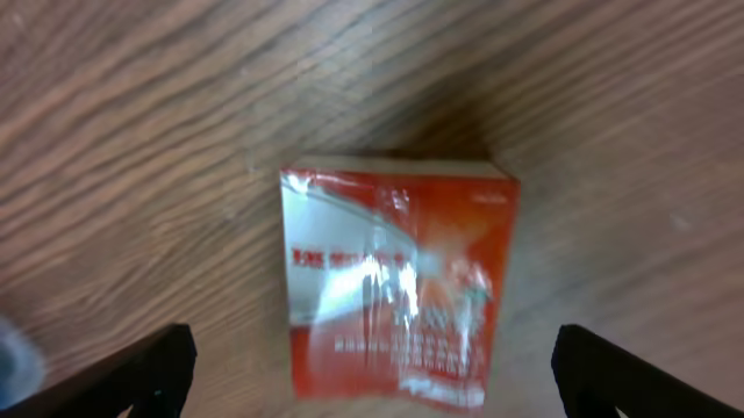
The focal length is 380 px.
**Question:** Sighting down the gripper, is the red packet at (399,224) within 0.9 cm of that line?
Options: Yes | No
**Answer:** No

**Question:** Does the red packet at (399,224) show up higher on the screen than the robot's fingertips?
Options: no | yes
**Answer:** yes

